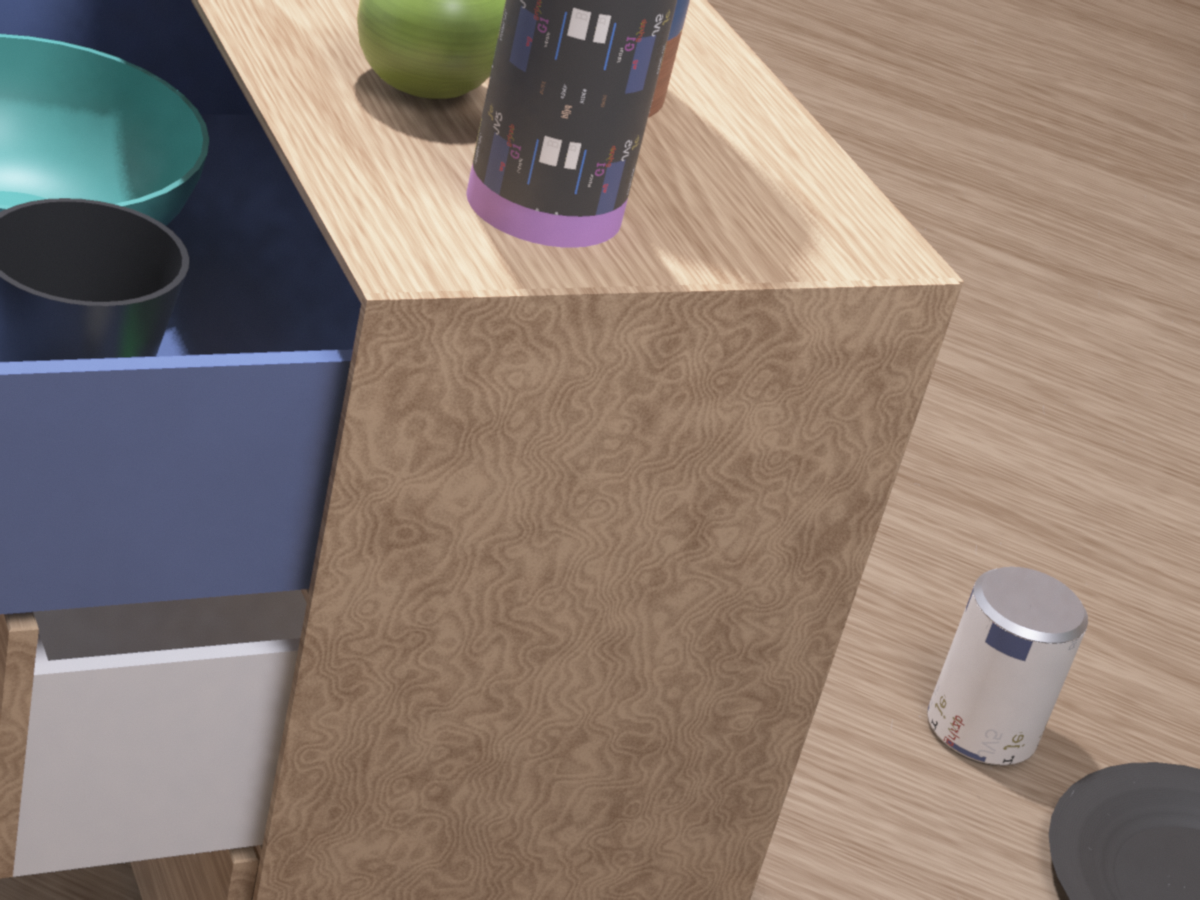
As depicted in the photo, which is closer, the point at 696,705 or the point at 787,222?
the point at 787,222

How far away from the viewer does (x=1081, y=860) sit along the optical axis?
56.49 inches

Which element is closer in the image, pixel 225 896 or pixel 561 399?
pixel 561 399

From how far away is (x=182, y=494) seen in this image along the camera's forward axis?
957 mm

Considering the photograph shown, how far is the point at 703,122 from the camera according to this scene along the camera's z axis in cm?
112.1

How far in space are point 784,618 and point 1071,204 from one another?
1200 millimetres

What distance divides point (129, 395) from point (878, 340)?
33.0 centimetres

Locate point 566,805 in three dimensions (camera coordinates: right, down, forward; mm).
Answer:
(-16, 172, 1147)

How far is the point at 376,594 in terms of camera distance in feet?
3.34

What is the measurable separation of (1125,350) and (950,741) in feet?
2.01

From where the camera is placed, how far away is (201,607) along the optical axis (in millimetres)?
1222

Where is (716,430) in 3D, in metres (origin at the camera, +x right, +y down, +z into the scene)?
(0.051, -0.009, 1.036)

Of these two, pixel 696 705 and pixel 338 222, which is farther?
pixel 696 705

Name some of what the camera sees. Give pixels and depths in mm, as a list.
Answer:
- can (1007, 665): 1463 mm

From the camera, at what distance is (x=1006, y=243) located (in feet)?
7.00

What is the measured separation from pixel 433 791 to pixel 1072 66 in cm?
162.5

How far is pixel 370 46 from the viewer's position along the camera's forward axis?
1.05m

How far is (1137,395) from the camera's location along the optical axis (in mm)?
1952
